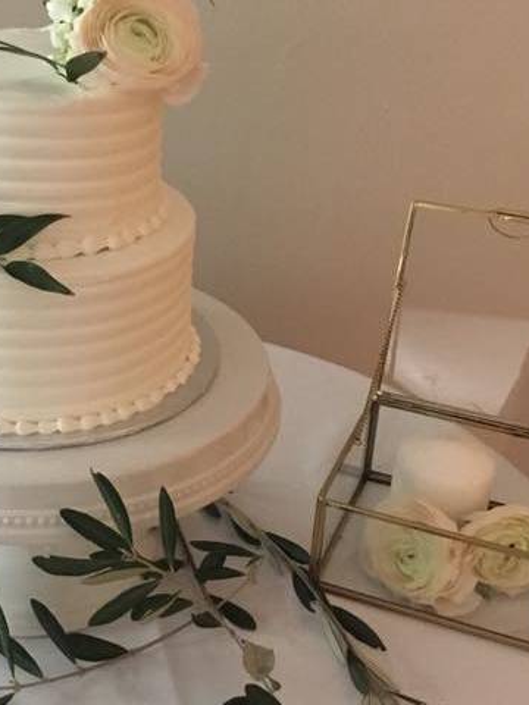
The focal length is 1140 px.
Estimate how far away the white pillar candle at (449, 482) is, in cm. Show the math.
Edges: (392, 475), (495, 475)
Actual size ~ 9.7 cm
Size in the image = 495 - 392 = 103 px
Depth = focal length * actual size / size in the image = 1140 * 9.7 / 103 = 107.4 cm
